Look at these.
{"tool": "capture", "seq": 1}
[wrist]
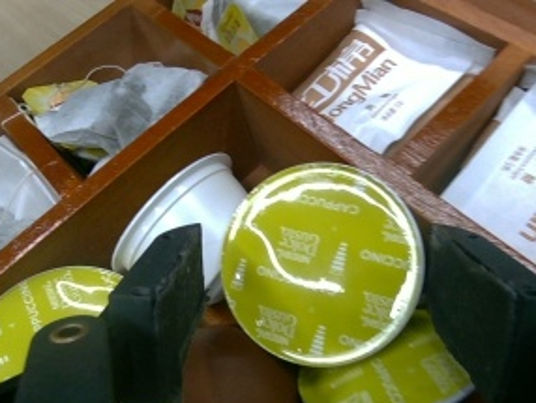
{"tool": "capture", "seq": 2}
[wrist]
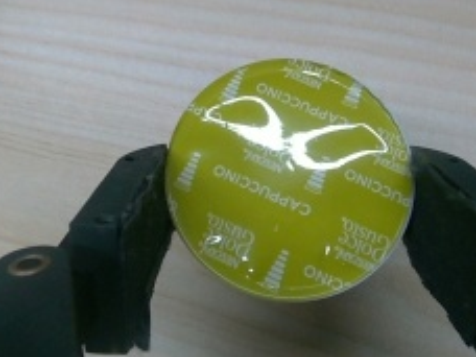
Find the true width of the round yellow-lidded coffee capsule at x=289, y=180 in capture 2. 4.9 centimetres
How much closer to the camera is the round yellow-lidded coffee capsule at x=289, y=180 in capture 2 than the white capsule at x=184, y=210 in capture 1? 2.8 centimetres
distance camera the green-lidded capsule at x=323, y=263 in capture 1 10.6 centimetres
